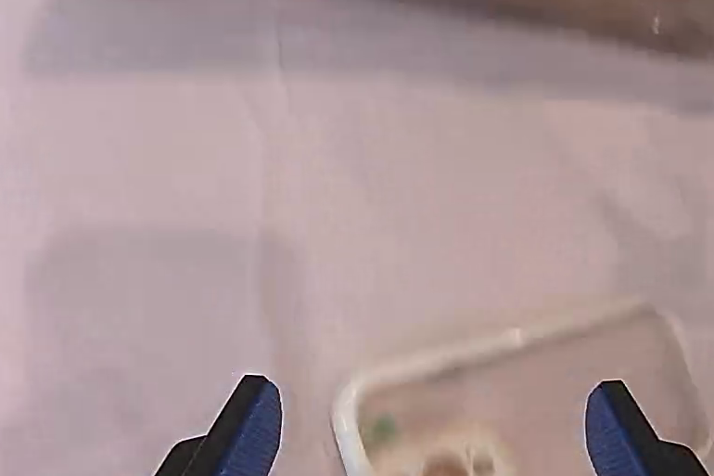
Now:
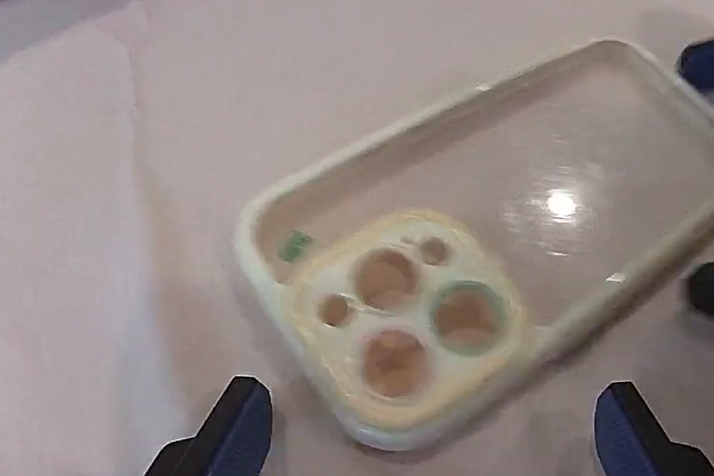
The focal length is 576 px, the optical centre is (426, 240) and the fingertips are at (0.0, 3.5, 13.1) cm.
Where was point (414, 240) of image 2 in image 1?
[472, 451]
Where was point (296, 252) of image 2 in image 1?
[383, 436]
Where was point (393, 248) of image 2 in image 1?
[456, 454]
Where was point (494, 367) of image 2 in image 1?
out of view
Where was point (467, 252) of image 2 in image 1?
[504, 472]
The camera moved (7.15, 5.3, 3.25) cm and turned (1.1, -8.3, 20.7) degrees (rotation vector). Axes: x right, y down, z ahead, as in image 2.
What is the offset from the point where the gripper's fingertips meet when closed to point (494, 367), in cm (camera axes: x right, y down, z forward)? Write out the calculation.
Same point in image 1: out of view, so can't triangulate
Estimated depth ≈ 11.6 cm
Right of the camera = (x - centre x) * depth / focal length = (494 - 426) * 11.6 / 576 = 1.4 cm
Down from the camera = (y - centre y) * depth / focal length = (367 - 240) * 11.6 / 576 = 2.6 cm
Offset = (right, down, depth) - fingertips = (1.4, 2.6, 11.6) - (0.0, 3.5, 13.1) = (1.4, -0.9, -1.5) cm
Between the fingers? maybe
